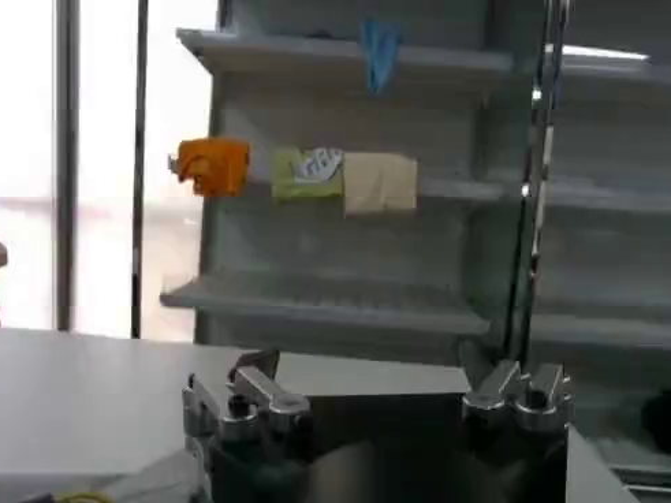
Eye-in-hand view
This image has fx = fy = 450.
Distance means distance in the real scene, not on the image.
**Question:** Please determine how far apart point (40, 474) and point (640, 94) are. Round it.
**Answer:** 62 inches

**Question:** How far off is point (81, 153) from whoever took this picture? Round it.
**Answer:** 74 inches

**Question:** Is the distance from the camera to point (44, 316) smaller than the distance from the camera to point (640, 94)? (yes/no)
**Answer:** No

